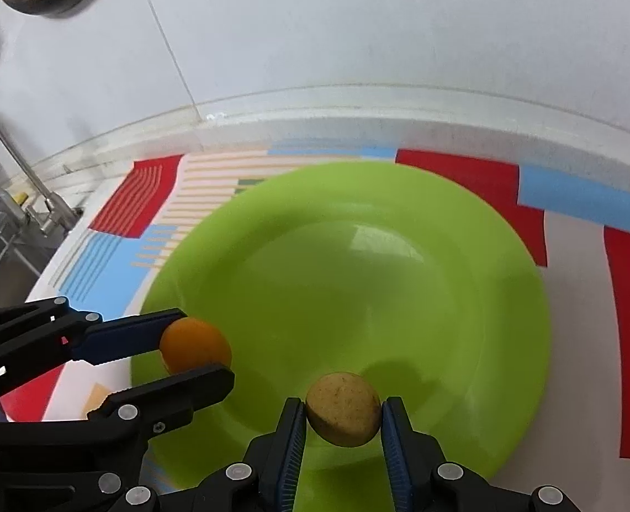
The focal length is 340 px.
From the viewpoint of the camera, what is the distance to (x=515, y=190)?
0.627 ft

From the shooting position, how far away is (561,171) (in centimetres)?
18.3

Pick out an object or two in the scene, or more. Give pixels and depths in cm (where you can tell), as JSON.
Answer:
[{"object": "plate", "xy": [366, 279], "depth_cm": 17.7}, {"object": "orange fruit", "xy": [195, 343], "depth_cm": 13.5}, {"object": "faucet", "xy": [37, 180]}]

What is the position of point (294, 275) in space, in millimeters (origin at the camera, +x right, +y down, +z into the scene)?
(-12, 11, 191)

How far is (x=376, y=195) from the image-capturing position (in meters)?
0.205

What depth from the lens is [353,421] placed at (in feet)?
0.331

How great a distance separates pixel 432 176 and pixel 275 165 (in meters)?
0.123

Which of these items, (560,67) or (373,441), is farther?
(560,67)

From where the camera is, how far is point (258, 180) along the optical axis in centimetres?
26.3

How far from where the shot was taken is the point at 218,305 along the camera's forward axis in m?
0.189

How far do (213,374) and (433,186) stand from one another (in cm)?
15.8

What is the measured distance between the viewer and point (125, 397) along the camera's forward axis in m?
0.095

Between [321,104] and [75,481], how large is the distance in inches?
10.35

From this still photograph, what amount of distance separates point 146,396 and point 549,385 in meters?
0.170

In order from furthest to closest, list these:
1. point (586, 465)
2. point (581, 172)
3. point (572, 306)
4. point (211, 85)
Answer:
point (211, 85) > point (581, 172) > point (572, 306) > point (586, 465)

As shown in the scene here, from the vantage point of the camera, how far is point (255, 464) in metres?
0.077

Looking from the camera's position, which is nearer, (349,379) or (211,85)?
(349,379)

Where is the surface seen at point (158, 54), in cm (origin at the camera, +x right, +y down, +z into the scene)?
(-14.2, -18.8, 24.6)
